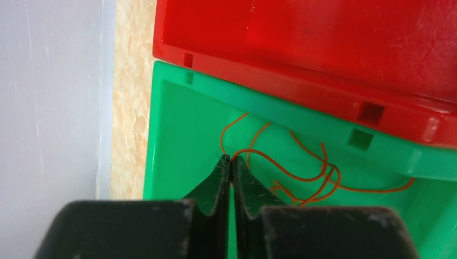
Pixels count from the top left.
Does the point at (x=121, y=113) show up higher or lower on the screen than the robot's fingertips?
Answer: Higher.
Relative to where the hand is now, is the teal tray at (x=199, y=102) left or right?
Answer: Left.
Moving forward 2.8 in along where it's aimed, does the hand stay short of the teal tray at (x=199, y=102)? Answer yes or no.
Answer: No.
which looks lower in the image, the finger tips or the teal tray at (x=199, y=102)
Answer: The finger tips.
